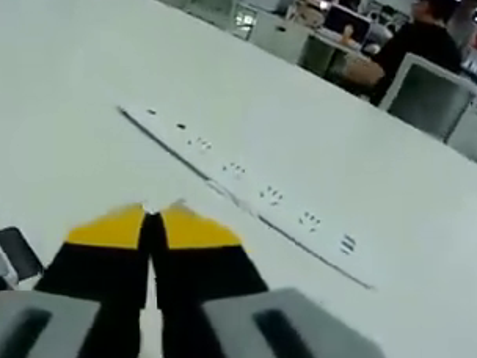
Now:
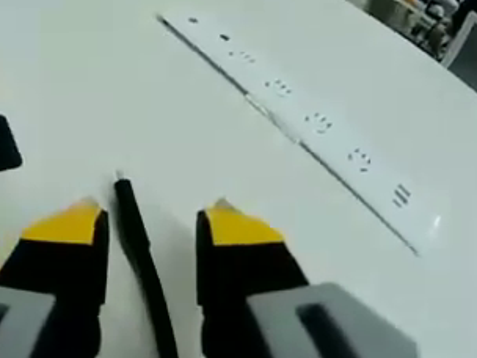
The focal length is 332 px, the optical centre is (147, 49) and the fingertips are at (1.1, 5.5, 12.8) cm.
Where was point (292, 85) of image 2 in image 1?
[246, 164]
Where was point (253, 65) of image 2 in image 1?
[210, 150]
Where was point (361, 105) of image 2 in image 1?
[307, 171]
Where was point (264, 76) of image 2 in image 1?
[221, 160]
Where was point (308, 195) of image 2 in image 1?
[270, 259]
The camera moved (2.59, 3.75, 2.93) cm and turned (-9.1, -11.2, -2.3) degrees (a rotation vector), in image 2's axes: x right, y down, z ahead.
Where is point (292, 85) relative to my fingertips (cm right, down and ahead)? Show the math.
Same point in image 1: (246, 164)
Lens distortion: too large to triangulate
Depth ≈ 25.4 cm
Right of the camera ≈ 11.9 cm
Down from the camera ≈ 3.0 cm
Offset = (right, down, depth) − fingertips = (11.9, 3.0, 25.4) − (1.1, 5.5, 12.8) = (10.8, -2.5, 12.6) cm
Between the fingers? no
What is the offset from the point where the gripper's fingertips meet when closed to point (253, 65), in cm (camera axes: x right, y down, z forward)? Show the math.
Same point in image 1: (210, 150)
Lens distortion: too large to triangulate
Depth ≈ 26.6 cm
Right of the camera ≈ 8.8 cm
Down from the camera ≈ 1.3 cm
Offset = (right, down, depth) − fingertips = (8.8, 1.3, 26.6) − (1.1, 5.5, 12.8) = (7.7, -4.2, 13.8) cm
Between the fingers? no
